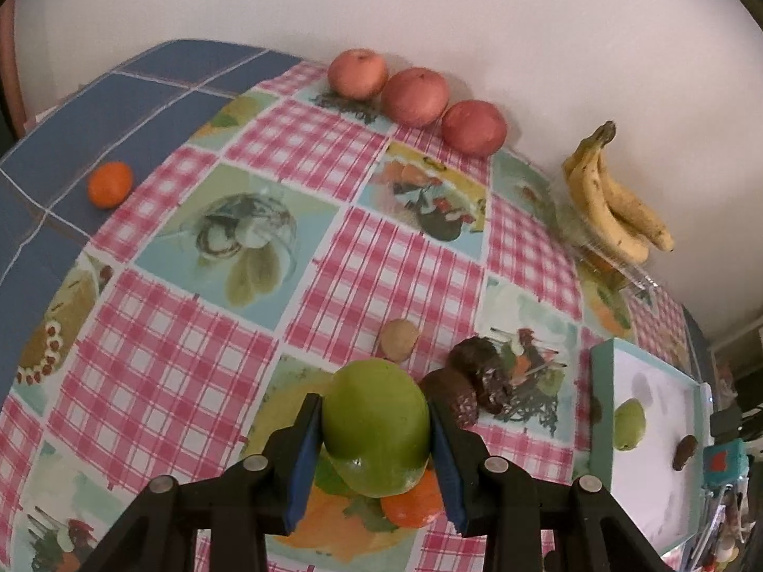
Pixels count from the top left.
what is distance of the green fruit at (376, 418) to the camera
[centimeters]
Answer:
Its depth is about 9.4cm.
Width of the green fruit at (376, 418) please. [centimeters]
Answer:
Somewhere near 3.5cm.
